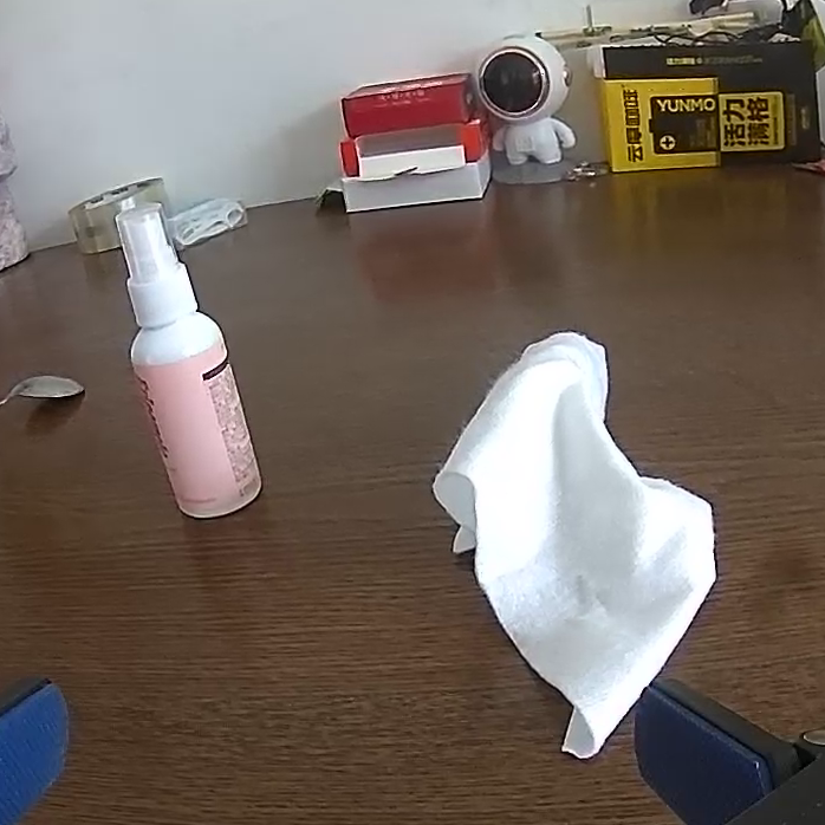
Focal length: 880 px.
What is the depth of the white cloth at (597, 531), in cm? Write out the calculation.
Real size ≈ 6.4 cm
Endpoints: (483, 594), (679, 487)
Size in the image = sqrt((679 - 483)^2 + (594 - 487)^2) = 223 px
Depth = focal length * real size / size in the image = 880 * 6.4 / 223 = 25.3 cm
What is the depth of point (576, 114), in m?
0.72
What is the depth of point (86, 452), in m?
0.41
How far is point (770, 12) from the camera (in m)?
0.63
